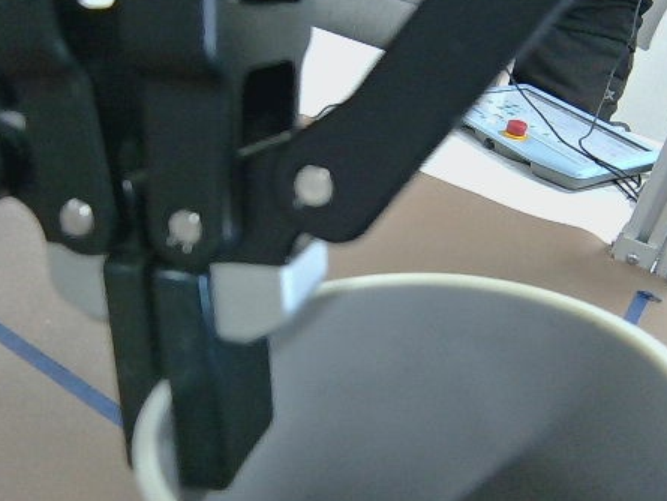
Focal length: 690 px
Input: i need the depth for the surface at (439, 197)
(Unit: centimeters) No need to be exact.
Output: 63 centimeters.
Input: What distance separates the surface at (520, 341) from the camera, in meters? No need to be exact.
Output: It's 0.14 meters away.
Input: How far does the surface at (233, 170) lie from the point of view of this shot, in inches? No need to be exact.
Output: The depth is 4 inches.
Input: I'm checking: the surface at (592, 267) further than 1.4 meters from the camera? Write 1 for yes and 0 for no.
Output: 0
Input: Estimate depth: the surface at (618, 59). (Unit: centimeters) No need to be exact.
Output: It's roughly 141 centimeters from the lens.
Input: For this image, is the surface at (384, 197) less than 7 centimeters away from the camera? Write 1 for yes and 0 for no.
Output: 0
